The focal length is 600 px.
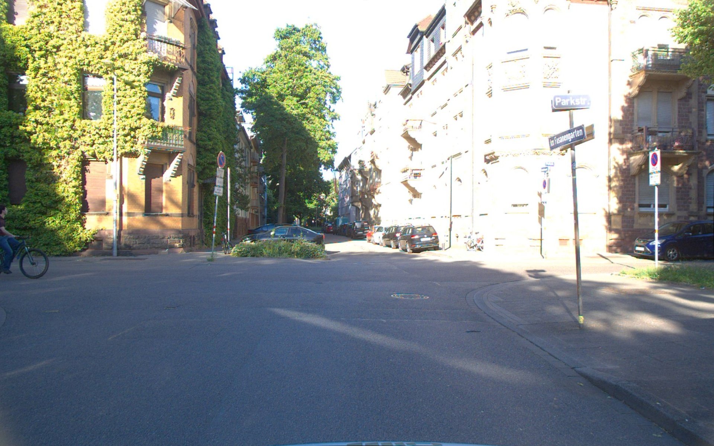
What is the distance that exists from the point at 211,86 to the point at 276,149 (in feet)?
63.7

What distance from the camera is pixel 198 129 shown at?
3113cm

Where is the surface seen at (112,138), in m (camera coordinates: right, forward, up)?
(-10.29, 24.73, 3.18)

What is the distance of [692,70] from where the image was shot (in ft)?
58.2

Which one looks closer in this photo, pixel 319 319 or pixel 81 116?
pixel 319 319

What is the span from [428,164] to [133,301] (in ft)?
113

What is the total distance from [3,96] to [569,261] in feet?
77.1

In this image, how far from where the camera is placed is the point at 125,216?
981 inches

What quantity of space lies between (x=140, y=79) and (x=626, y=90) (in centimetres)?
2195

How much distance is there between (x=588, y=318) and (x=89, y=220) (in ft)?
70.1

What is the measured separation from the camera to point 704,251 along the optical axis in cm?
2516

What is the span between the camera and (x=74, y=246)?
2422cm

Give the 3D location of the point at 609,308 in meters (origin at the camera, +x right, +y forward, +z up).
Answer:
(4.12, 10.02, -1.41)

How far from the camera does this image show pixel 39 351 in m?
7.00

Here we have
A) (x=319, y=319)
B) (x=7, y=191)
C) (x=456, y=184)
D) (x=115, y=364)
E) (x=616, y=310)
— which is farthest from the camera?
(x=456, y=184)

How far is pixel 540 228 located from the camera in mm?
27911

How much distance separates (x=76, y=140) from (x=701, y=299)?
22.9 meters

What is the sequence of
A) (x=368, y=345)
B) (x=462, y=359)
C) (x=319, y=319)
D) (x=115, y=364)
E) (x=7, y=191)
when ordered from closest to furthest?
(x=115, y=364) < (x=462, y=359) < (x=368, y=345) < (x=319, y=319) < (x=7, y=191)

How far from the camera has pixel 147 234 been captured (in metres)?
25.5

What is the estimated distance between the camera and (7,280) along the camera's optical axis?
50.0 feet

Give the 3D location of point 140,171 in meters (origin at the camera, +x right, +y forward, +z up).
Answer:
(-9.33, 25.17, 1.94)

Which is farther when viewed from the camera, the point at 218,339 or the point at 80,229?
the point at 80,229

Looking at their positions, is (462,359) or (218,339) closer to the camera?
(462,359)
